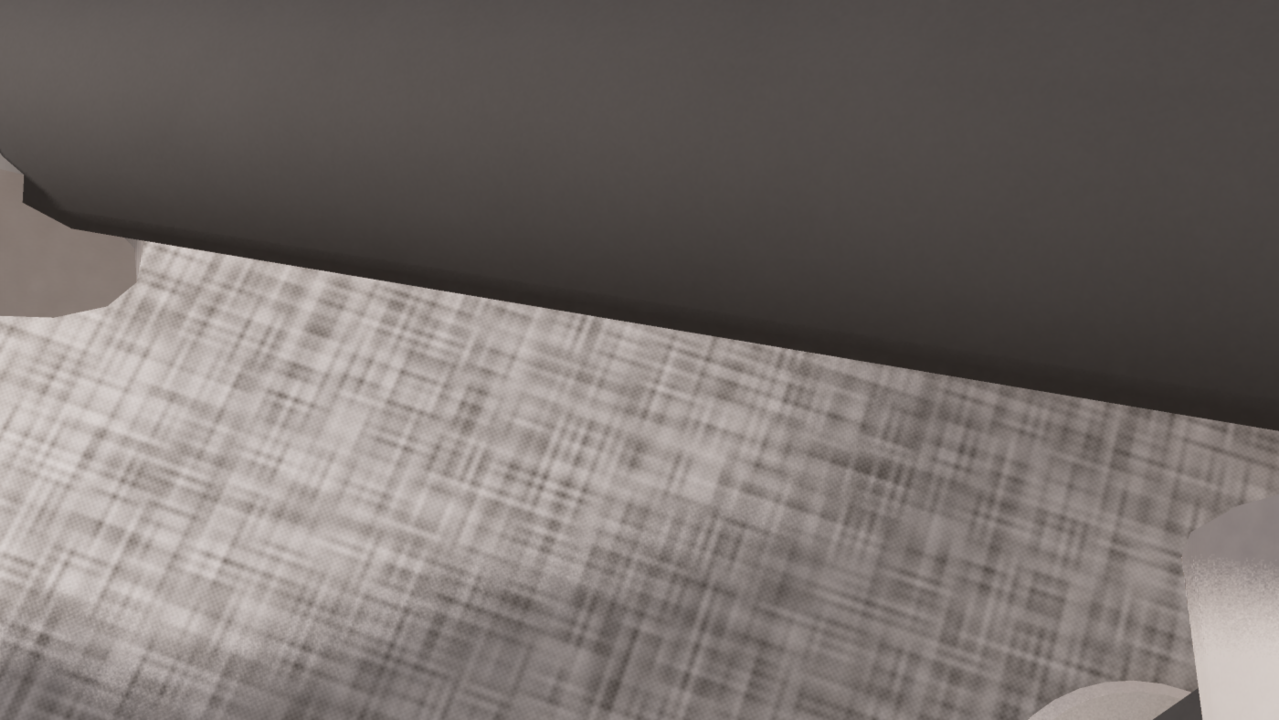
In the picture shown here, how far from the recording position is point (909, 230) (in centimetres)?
17.7

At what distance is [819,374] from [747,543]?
6.1 cm

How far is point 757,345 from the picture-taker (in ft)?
1.620

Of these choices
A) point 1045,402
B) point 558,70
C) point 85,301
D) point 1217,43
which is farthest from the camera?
point 1045,402

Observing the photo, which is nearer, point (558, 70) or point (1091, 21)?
point (1091, 21)

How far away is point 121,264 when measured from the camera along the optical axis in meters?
0.319

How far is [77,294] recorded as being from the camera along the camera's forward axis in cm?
33.2

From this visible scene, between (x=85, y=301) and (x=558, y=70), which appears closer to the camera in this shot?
(x=558, y=70)

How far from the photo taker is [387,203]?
0.749 feet

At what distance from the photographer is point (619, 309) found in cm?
22.0

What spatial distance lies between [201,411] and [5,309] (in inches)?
5.65

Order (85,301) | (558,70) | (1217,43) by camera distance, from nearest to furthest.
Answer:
(1217,43) < (558,70) < (85,301)

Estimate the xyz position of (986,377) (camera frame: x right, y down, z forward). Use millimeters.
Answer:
(42, 2, 191)

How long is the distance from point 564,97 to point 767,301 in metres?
0.039

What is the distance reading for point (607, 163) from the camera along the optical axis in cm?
20.1

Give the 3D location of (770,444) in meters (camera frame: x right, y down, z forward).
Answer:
(0.040, 0.026, 0.479)

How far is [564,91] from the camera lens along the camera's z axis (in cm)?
20.6

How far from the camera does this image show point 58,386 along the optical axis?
48.2cm

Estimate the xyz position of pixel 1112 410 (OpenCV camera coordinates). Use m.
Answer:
(0.147, 0.016, 0.487)

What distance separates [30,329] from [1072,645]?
0.332m

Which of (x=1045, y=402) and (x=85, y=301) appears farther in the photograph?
(x=1045, y=402)

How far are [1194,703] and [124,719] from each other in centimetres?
28.6
